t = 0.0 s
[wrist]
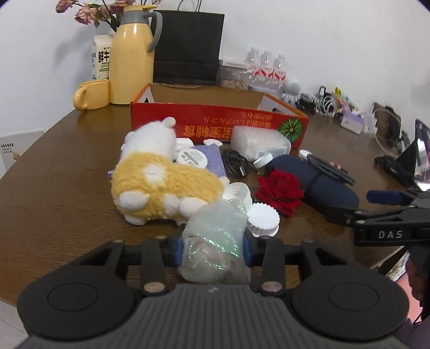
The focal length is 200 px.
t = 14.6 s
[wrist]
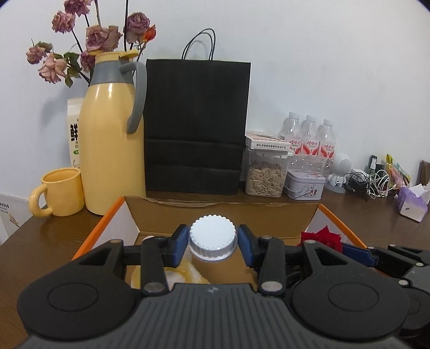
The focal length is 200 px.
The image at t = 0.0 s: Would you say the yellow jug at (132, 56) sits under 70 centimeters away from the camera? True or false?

True

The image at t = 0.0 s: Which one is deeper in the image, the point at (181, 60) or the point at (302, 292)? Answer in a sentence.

The point at (181, 60) is further away.

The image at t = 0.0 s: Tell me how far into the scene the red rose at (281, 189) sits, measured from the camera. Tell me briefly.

Roughly 21.4 centimeters from the viewpoint.

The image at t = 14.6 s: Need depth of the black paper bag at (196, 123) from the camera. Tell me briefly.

Roughly 45.0 centimeters.

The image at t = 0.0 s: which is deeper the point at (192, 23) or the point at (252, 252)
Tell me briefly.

Looks like the point at (192, 23).

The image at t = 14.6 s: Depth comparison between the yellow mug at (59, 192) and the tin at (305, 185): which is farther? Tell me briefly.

Looks like the tin.

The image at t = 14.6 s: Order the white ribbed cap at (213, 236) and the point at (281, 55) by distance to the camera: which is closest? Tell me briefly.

The white ribbed cap at (213, 236), it seems.

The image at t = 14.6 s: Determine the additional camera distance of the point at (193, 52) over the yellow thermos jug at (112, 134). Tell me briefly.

About 17.3 centimeters further away.

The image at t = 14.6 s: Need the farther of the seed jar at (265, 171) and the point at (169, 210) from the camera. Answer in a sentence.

The farther one is the seed jar at (265, 171).

